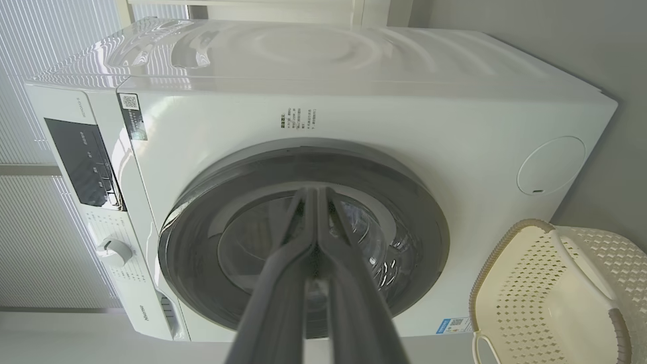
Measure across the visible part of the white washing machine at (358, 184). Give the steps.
Real span ≈ 74.4 cm
Endpoints: (65, 176), (566, 191)
Span in pixels = √((566 − 65)² + (191 − 176)²) = 501 px
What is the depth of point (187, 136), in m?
0.424
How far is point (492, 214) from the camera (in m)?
0.493
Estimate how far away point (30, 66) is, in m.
1.126
